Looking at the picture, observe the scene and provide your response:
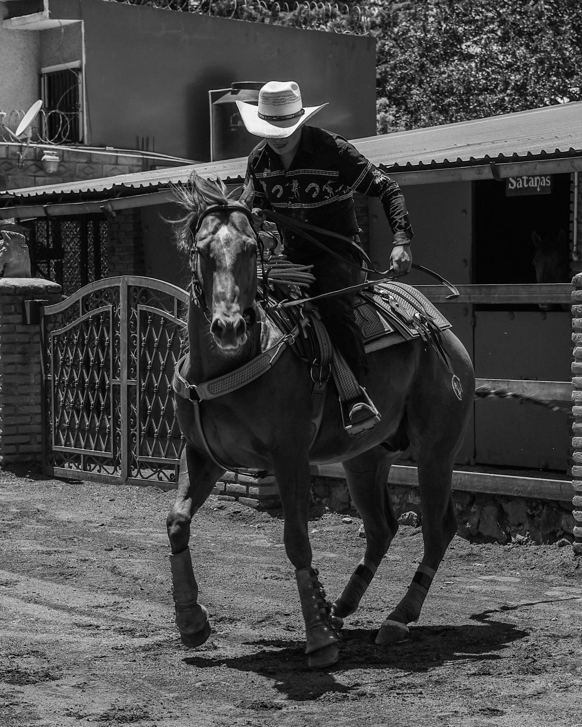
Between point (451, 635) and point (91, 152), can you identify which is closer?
point (451, 635)

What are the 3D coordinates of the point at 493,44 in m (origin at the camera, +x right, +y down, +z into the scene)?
(5.12, -8.06, 26.98)

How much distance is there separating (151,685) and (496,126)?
8.75 meters

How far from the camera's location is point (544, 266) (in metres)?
10.3

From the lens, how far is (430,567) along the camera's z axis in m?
6.13

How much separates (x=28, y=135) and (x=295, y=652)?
1410 centimetres

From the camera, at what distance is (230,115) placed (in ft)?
62.0

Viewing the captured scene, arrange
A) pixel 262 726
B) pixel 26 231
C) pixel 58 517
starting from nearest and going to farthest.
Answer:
pixel 262 726
pixel 58 517
pixel 26 231

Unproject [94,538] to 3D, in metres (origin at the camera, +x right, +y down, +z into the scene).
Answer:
(-1.64, 1.47, 8.94)

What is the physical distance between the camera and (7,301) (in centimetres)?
1173

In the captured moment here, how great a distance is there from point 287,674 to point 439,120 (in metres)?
24.3

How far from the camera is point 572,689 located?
4.81m

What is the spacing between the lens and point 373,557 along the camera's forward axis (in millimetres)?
6332

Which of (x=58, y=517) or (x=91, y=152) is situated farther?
(x=91, y=152)

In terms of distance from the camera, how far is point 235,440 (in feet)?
17.2

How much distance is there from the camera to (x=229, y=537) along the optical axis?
29.3 feet

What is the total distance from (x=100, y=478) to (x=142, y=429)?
895 mm

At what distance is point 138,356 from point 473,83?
1867 centimetres

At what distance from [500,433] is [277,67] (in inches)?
566

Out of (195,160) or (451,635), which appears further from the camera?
(195,160)

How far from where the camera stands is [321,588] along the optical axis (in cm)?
533

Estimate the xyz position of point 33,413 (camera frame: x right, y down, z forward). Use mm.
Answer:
(-2865, 559, 11883)

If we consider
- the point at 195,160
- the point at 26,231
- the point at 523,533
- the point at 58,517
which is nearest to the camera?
the point at 523,533
